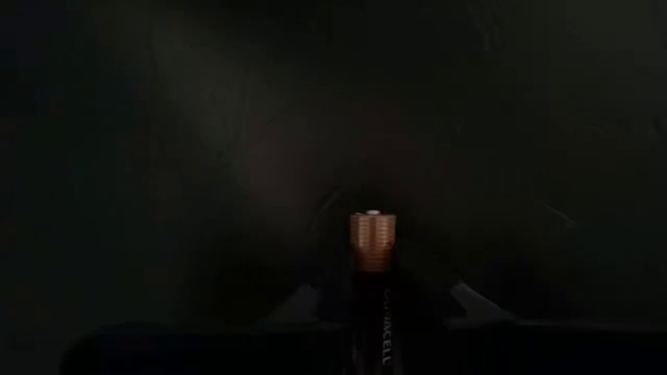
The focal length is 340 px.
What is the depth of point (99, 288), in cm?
9.7
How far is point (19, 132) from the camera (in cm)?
9.8
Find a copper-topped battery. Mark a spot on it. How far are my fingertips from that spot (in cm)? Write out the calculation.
Where the fingertips would meet: at (369, 247), depth ≈ 10.9 cm
Copper-topped battery: at (371, 224), depth ≈ 9.1 cm
Forward = object depth - fingertip depth = 9.1 - 10.9 = -1.8 cm
Right of the fingertips ≈ -0.1 cm
Down from the fingertips ≈ -0.9 cm
Straight-line distance = √(forward² + right² + down²) = √((-1.8)² + (-0.1)² + (-0.9)²) = 2.0 cm
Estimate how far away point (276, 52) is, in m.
0.09
